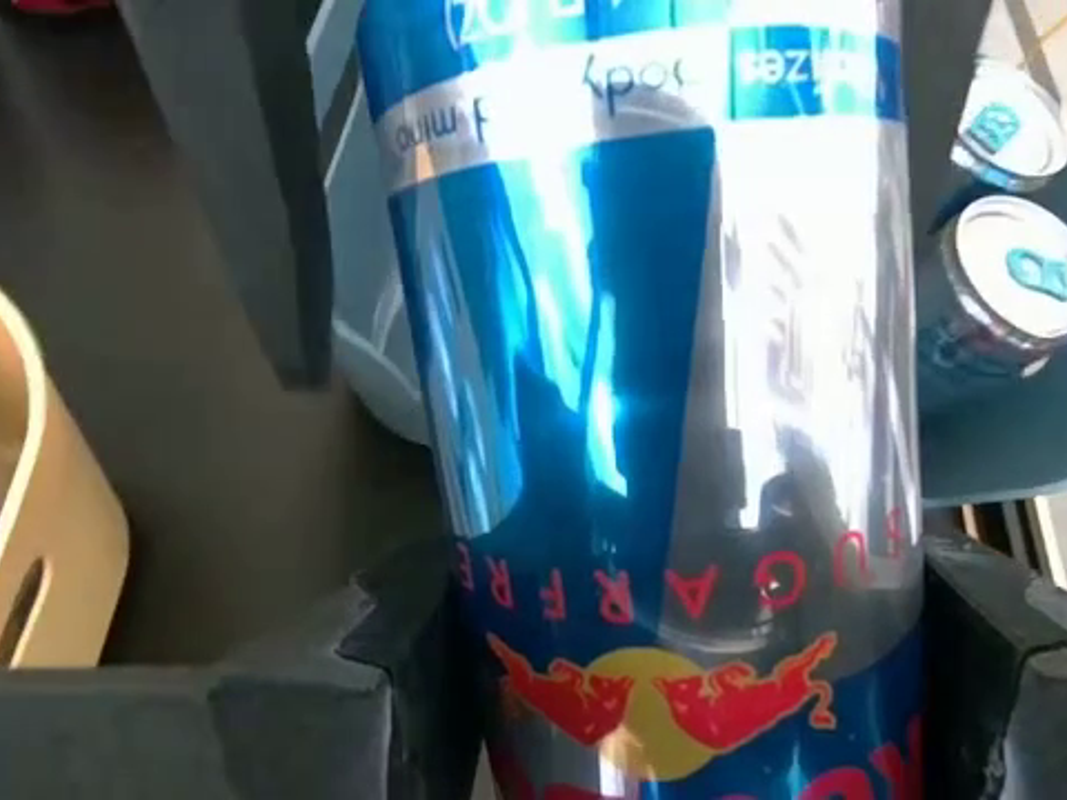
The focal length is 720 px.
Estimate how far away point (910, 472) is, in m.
0.07
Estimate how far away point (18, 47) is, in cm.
32.7
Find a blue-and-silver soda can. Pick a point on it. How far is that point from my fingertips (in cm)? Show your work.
Where the fingertips would meet: at (659, 527), depth ~ 10.9 cm
Blue-and-silver soda can: at (645, 381), depth ~ 6.1 cm
Ahead = object depth - fingertip depth = 6.1 - 10.9 = -4.8 cm
Right of the fingertips ~ -0.6 cm
Down from the fingertips ~ -2.0 cm
Straight-line distance = sqrt(ahead**2 + right**2 + down**2) = sqrt((-4.8)**2 + (-0.6)**2 + (-2.0)**2) = 5.2 cm
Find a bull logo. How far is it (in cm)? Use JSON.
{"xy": [581, 703], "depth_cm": 6.6}
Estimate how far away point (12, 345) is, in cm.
17.4
